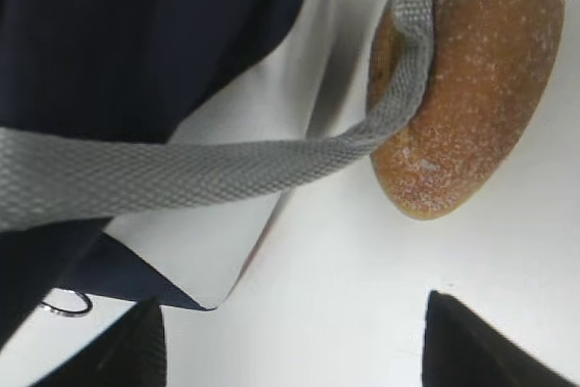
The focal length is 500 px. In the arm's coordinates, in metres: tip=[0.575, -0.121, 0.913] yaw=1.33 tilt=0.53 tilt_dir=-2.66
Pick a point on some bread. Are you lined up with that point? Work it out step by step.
Bread: at (495, 45)
Going straight down, the gripper lands at: (387, 266)
Offset right in the image ≈ 0.047 m
Offset up in the image ≈ 0.086 m
Image right, in the arm's axes = (cos(yaw), sin(yaw)) = (cos(1.33), sin(1.33)) = (0.238, 0.971)
Image up, in the arm's axes = (-sin(yaw), cos(yaw)) = (-0.971, 0.238)
Move = offset right × image right + offset up × image up = 0.047 × (0.238, 0.971) + 0.086 × (-0.971, 0.238) = (-0.072, 0.066) m
Target = tip + move = (0.575, -0.121) + (-0.072, 0.066) = (0.503, -0.055) m
Distance to move = √((-0.072)² + 0.066²) = 0.098 m
Lined up (within 0.02 m)? 0.098 ≥ 0.02, so no
